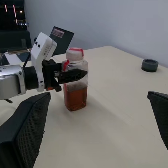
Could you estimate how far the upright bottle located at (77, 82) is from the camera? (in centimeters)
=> about 33.5 cm
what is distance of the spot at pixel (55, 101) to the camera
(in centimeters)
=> about 40.0 cm
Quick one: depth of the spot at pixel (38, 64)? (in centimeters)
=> about 26.6 cm
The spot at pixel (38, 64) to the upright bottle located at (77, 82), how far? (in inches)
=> about 4.1 in
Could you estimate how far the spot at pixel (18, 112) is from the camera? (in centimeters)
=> about 6.9 cm
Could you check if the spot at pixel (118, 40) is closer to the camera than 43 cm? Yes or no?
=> no
